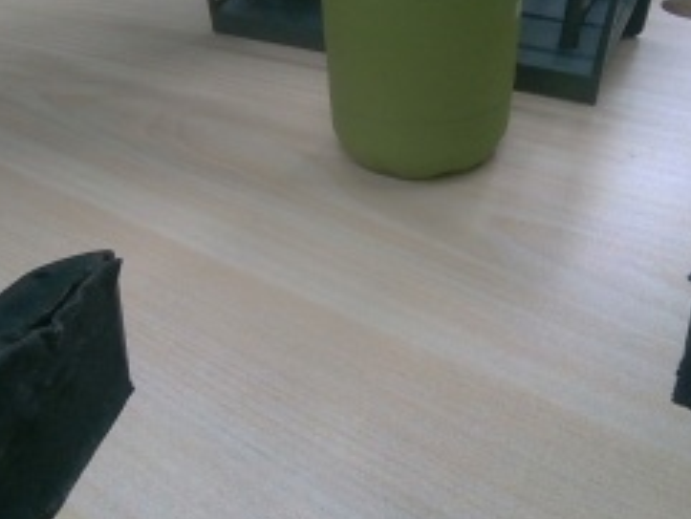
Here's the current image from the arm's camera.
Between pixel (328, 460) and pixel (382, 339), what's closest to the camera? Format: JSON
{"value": "pixel (328, 460)"}
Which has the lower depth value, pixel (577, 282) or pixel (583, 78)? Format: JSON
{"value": "pixel (577, 282)"}
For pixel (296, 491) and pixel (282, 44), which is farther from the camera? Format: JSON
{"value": "pixel (282, 44)"}
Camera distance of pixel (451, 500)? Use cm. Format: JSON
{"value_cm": 13.9}
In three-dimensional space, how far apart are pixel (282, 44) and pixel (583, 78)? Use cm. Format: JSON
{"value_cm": 16.8}
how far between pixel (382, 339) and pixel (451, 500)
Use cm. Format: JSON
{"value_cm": 5.0}
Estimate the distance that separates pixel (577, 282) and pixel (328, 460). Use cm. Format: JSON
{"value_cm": 9.4}
